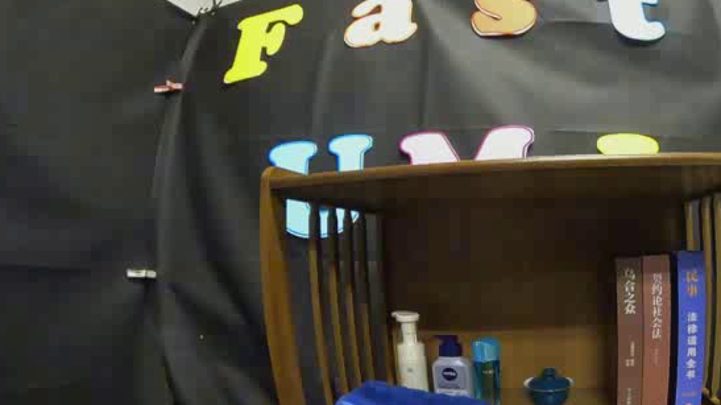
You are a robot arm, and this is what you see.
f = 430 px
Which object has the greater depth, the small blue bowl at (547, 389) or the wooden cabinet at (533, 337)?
the wooden cabinet

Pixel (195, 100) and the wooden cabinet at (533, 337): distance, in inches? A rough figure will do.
54in

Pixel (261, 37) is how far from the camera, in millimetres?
1395mm

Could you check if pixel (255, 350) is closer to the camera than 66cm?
no

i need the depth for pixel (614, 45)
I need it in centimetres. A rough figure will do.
99cm

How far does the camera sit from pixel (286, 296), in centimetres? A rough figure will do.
48cm

